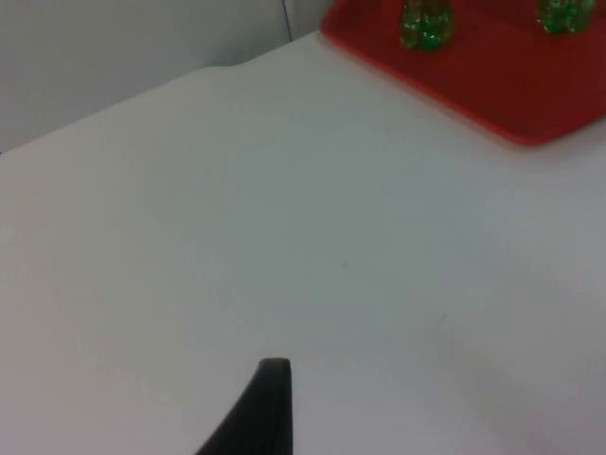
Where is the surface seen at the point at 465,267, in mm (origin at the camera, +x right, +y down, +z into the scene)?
(132, 25, 484)

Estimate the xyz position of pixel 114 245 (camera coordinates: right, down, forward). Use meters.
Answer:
(-0.187, 0.008, 0.566)

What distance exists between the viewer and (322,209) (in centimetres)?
55.4

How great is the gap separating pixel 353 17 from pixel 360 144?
24.3 centimetres

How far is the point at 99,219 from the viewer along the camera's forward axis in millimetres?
594

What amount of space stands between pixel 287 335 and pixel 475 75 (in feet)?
1.216

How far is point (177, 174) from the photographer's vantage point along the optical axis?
0.622m

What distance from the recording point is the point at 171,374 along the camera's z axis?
0.461m

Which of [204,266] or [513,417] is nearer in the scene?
[513,417]

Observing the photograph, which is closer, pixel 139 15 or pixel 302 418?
pixel 302 418

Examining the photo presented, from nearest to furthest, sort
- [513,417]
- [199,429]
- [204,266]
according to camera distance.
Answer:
[513,417] → [199,429] → [204,266]

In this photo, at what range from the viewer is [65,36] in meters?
0.648

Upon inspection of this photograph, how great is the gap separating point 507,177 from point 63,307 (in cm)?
42.1

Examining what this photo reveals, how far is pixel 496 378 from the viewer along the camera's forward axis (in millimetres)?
418

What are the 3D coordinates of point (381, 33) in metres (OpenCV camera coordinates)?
(0.093, -0.255, 0.730)

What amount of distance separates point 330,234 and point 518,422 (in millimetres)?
222

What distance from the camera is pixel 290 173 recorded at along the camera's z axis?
59.4 cm

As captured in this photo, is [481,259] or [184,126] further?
[184,126]

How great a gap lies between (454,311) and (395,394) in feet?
0.279

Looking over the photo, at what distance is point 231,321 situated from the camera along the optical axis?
0.485m

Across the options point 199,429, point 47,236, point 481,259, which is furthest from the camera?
point 47,236

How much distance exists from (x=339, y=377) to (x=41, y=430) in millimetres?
231

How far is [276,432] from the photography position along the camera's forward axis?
0.352 ft
